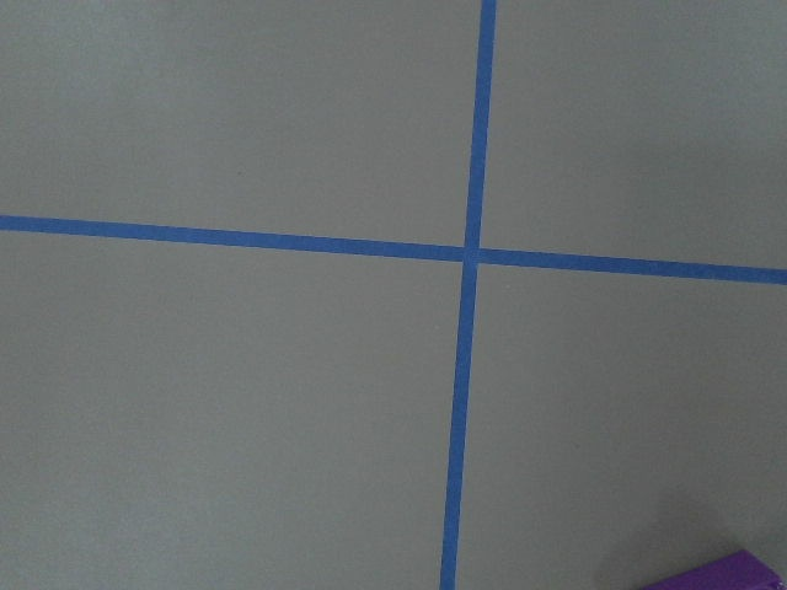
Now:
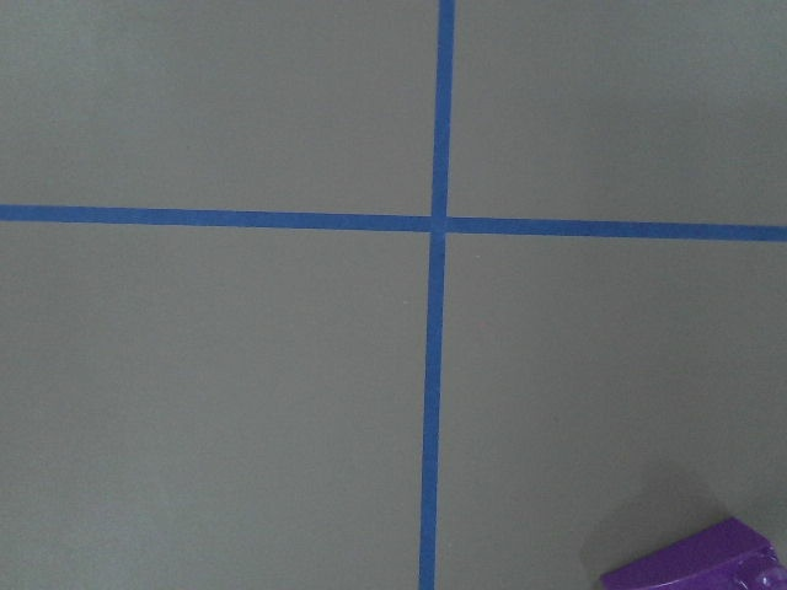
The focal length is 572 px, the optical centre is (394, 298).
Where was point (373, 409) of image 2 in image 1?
[401, 428]
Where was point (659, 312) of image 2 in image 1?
[680, 348]
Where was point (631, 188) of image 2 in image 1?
[658, 228]
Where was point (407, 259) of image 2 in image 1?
[440, 287]
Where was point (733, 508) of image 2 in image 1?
[744, 540]
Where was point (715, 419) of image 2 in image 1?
[730, 453]
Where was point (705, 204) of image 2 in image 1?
[728, 246]
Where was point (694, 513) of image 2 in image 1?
[706, 543]
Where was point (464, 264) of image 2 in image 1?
[494, 294]
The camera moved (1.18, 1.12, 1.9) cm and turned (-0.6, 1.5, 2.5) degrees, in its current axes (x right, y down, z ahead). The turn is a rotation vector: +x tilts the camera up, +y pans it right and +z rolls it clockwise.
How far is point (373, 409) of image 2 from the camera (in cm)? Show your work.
In image 1: (401, 428)
Lens distortion: small
With the camera's turn undone = (401, 428) rotated by (0.6, -1.5, -2.5) degrees = (392, 422)
Disparity in x = 392 - 373 = 19 px
Pixels from centre = 392 - 394 = -2 px
Depth = (focal length * move right - pixels from centre * move ahead) / disparity = (572 * 1.18 - (-2) * 1.9) / 19 = (674.96 - (-3.8)) / 19 = 678.76 / 19 = 35.7 cm
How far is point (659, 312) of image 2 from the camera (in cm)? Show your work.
In image 1: (680, 348)
Lens distortion: small
With the camera's turn undone = (680, 348) rotated by (0.6, -1.5, -2.5) degrees = (663, 329)
Disparity in y = 329 - 312 = 17 px
Pixels from centre = 329 - 298 = 31 px
Depth = (focal length * move down - pixels from centre * move ahead) / disparity = (572 * 1.12 - 31 * 1.9) / 17 = (640.64 - 58.9) / 17 = 581.74 / 17 = 34.2 cm
